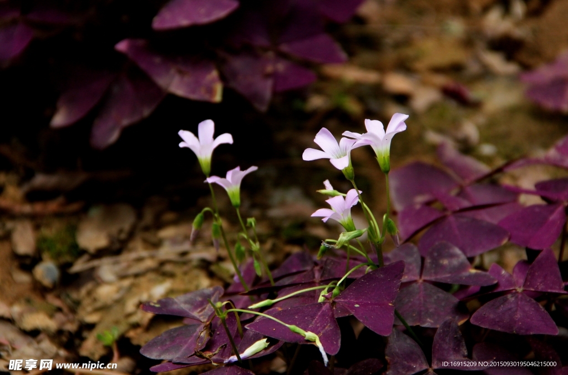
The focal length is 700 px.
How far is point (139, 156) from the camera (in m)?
0.427
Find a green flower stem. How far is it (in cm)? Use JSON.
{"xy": [227, 242], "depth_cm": 30.6}
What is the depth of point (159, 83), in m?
0.366
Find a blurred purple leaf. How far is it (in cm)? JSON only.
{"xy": [176, 71], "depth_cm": 37.1}
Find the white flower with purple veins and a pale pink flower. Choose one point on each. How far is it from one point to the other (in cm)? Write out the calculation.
White flower with purple veins: at (380, 137), depth ~ 26.6 cm
Pale pink flower: at (331, 149), depth ~ 27.3 cm
Difference in the image plane ~ 1.8 cm
Depth difference = 27.3 - 26.6 = 0.7 cm
Distance = sqrt(difference in the image plane**2 + depth difference**2) = sqrt(1.8**2 + 0.7**2) = 1.9 cm
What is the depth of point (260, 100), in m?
0.387
